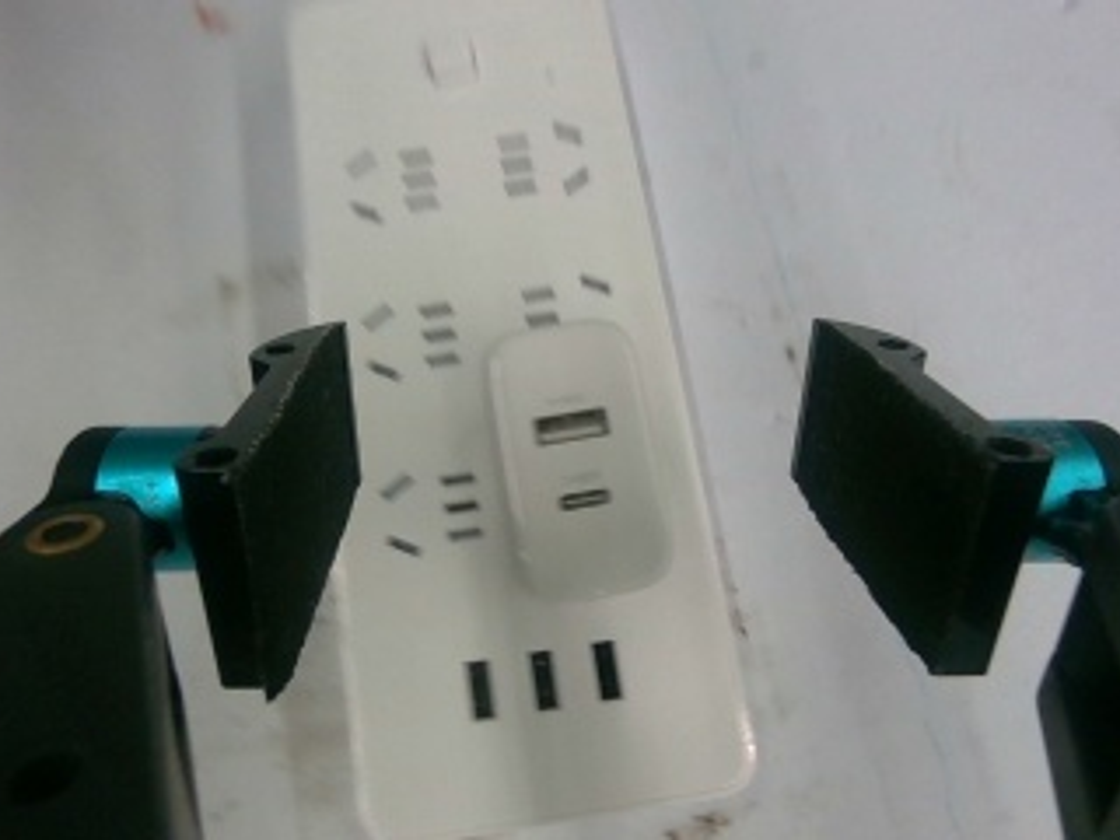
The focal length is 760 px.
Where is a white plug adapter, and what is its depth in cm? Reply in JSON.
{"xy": [586, 512], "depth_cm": 17.5}
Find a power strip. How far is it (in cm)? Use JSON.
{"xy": [547, 698], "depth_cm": 16.6}
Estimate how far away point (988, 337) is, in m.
0.21
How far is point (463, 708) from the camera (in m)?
0.17
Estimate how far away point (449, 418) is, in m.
0.18
